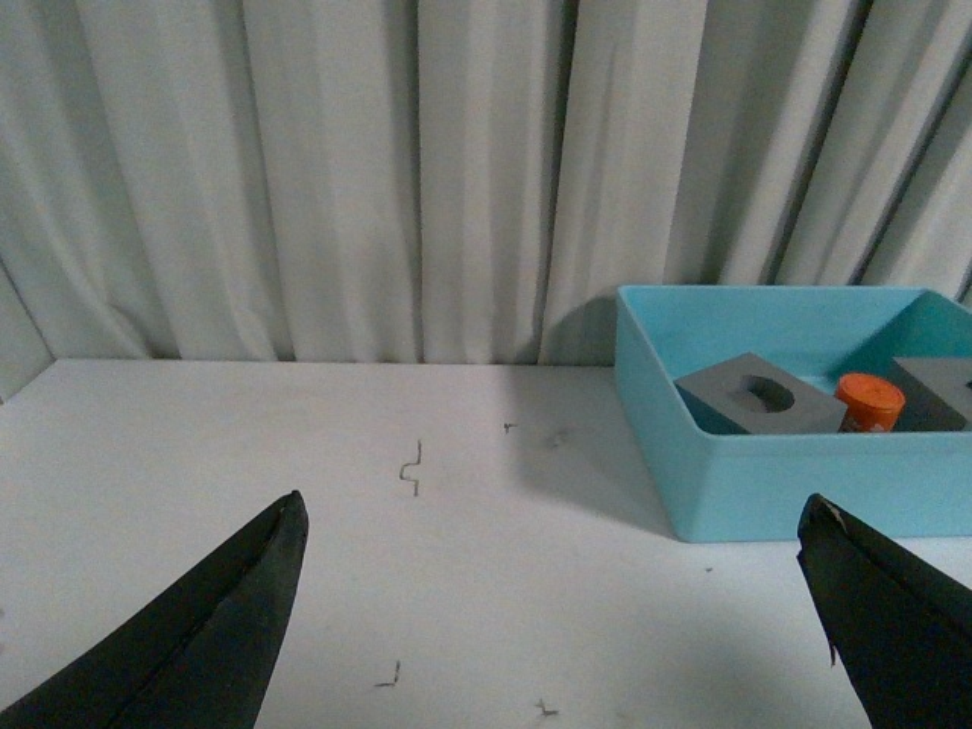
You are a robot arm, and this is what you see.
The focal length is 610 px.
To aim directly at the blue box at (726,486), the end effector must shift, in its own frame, down.
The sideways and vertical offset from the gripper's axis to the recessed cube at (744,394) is 0.195 m right and 0.182 m down.
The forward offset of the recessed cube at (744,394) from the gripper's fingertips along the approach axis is 0.325 m.
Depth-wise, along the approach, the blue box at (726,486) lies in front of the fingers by 0.229 m.
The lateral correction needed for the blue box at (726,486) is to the right.
